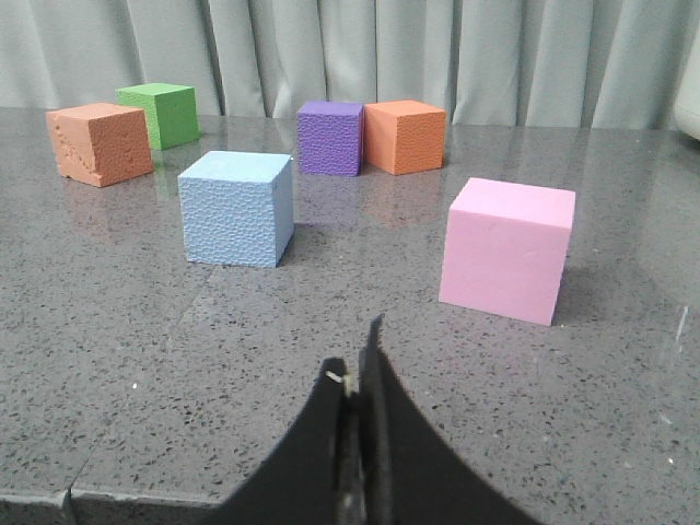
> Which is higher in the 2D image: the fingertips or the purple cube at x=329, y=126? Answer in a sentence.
The purple cube at x=329, y=126 is higher in the 2D image.
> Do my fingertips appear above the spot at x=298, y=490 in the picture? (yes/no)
Yes.
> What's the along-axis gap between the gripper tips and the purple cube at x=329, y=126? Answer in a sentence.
Along the gripper's pointing direction, the purple cube at x=329, y=126 lies ahead of the fingertips by 0.424 metres.
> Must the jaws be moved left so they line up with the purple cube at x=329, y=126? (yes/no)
yes
